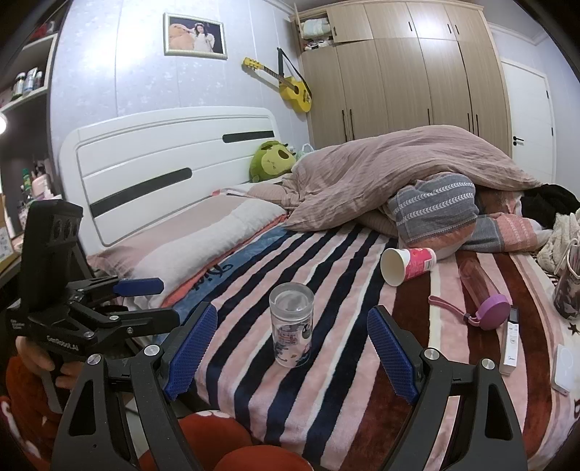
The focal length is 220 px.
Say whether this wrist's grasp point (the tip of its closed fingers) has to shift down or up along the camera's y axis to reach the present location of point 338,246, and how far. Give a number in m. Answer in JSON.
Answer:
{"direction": "up", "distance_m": 0.037}

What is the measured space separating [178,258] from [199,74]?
1.221 metres

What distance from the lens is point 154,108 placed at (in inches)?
32.86

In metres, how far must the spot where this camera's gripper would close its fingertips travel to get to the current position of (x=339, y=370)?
0.236

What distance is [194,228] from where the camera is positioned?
68.5 centimetres

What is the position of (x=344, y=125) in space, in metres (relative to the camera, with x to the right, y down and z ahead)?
(0.554, -1.218, 1.963)

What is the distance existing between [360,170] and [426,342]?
57.3 cm

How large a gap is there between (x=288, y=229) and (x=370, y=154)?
1.288 feet

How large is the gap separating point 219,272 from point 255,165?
901mm

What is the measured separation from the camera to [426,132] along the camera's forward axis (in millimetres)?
599

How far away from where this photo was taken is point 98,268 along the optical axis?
0.568 metres

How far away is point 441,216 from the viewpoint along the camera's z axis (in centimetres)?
44.7

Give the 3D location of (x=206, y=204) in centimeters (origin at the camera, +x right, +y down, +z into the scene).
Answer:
(-36.8, -18.8, 93.3)

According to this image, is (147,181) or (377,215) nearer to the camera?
(377,215)

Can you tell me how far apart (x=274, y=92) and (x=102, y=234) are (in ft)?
5.673

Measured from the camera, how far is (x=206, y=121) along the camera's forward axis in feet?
3.317

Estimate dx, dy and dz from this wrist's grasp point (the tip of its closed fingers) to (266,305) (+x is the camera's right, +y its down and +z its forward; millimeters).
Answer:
(-48, 86, 318)

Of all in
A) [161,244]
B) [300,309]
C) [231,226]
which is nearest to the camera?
[300,309]

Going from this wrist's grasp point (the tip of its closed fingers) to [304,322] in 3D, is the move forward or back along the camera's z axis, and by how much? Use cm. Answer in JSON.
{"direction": "forward", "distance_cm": 14.0}

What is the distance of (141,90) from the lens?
73.1 cm

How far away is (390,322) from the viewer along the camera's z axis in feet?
0.319

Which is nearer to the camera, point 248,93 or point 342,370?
point 342,370

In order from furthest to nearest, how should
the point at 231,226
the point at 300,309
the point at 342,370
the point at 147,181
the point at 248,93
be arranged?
the point at 248,93, the point at 147,181, the point at 231,226, the point at 342,370, the point at 300,309

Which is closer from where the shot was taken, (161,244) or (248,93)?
(161,244)

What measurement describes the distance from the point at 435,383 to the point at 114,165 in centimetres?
102.1

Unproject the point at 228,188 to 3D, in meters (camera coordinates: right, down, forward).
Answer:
(-0.297, -0.280, 1.028)

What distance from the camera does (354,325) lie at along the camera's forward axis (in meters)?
0.372
